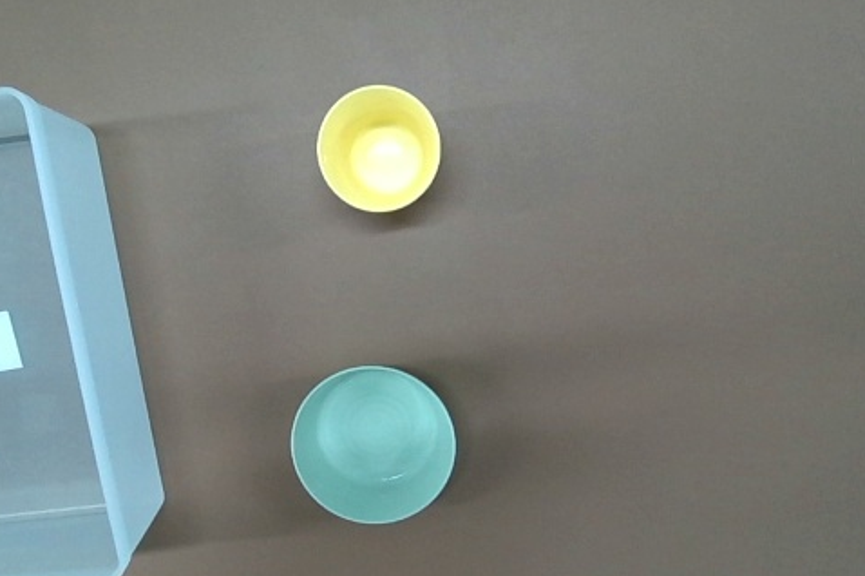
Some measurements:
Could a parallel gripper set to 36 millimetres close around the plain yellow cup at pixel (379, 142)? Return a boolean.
false

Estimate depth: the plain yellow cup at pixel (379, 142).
508 millimetres

